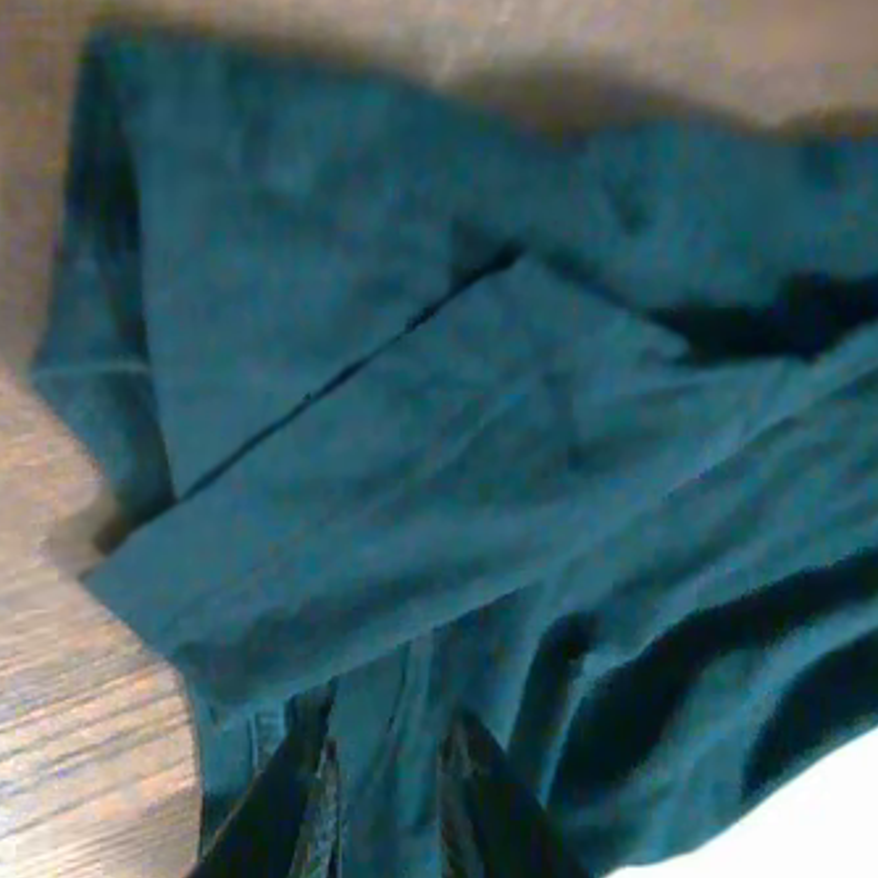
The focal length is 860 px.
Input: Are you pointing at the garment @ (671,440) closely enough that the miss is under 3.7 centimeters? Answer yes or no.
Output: no
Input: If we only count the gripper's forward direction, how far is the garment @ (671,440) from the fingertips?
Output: ~13.6 centimeters
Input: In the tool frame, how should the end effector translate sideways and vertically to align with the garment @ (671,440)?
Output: right 7.4 centimeters / down 2.5 centimeters
